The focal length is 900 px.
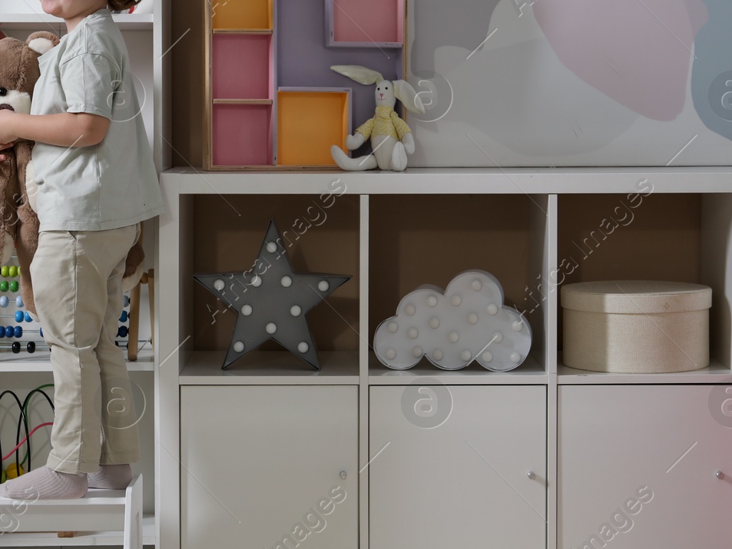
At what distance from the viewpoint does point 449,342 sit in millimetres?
1862

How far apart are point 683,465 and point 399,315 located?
630 millimetres

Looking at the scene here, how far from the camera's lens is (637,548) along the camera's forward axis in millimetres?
1883

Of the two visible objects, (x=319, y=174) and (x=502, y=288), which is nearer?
(x=319, y=174)

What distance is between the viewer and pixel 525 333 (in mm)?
1873

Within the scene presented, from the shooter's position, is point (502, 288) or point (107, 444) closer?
point (107, 444)

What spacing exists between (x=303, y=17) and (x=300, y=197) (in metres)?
0.40

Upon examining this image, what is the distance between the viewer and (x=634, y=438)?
1.87 m

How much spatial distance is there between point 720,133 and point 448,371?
85cm

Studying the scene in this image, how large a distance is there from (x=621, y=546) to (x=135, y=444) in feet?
3.24

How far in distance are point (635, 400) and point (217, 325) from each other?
0.91 m

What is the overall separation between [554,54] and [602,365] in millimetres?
704

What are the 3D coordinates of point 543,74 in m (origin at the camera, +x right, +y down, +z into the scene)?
(0.40, -0.45, 2.08)

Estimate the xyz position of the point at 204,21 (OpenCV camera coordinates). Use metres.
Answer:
(-0.36, -0.57, 1.98)

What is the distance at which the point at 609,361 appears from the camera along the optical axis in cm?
188

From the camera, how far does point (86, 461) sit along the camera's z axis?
1.66 metres

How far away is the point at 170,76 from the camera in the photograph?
6.54ft

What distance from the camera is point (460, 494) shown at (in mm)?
1842

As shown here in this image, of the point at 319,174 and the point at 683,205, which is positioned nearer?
the point at 319,174

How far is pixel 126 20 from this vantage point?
178 cm

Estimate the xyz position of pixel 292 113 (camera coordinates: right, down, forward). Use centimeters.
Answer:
(-16, -34, 190)
